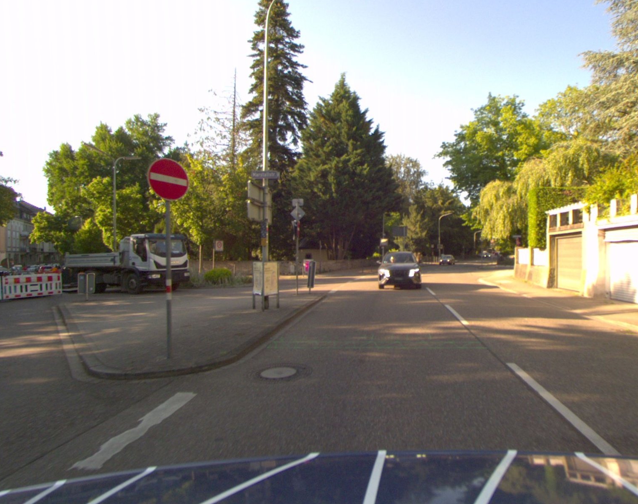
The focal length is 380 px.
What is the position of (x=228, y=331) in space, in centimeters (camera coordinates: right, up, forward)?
(-178, -166, 836)

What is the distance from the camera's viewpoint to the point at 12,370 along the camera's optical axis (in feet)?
22.6

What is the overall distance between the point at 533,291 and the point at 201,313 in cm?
1371

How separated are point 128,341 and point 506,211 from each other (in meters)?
17.3

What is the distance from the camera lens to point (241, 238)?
120 feet

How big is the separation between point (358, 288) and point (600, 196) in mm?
10424

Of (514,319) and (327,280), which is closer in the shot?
(514,319)

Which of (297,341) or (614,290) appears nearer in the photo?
(297,341)

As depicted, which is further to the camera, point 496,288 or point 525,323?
point 496,288

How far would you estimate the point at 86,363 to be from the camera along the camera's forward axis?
688 centimetres

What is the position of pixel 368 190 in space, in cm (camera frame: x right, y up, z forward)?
(468, 549, 3409)

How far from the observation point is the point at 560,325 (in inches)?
339

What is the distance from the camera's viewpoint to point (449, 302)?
42.1 feet

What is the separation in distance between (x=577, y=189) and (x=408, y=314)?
13176 mm

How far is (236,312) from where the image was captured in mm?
11001

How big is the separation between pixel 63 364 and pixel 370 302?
8192 mm

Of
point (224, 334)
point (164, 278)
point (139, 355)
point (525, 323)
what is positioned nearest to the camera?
point (139, 355)

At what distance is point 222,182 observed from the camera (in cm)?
3230

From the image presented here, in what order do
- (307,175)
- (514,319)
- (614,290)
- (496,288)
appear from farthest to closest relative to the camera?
(307,175) → (496,288) → (614,290) → (514,319)

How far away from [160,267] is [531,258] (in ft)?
58.4

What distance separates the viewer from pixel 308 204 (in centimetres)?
3398

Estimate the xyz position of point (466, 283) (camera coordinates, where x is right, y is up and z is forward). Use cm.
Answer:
(872, -182, 2122)

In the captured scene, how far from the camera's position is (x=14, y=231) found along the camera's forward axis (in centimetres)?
9037
